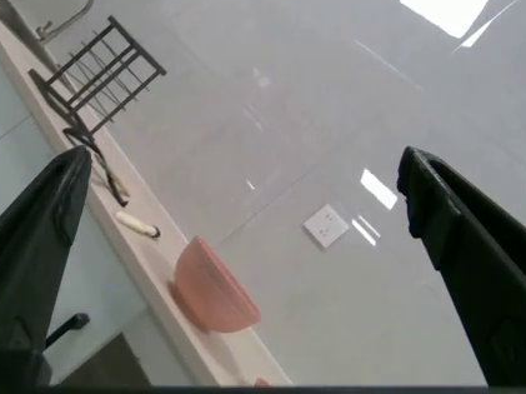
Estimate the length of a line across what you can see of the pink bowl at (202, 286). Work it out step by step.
Actual span ≈ 12.2 cm
Edge pixels: (179, 257), (237, 330)
Span in pixels = √((237 − 179)² + (330 − 257)²) = 93 px
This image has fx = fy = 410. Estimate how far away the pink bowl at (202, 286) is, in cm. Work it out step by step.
Distance from the camera = focal length × actual span / span in pixels = 410 × 12.2 / 93 = 53.8 cm
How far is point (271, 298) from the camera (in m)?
1.049
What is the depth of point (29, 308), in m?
0.083
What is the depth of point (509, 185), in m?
1.002
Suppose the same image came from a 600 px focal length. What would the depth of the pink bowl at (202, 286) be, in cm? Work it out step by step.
Distance from the camera = focal length × actual span / span in pixels = 600 × 12.2 / 93 = 78.7 cm
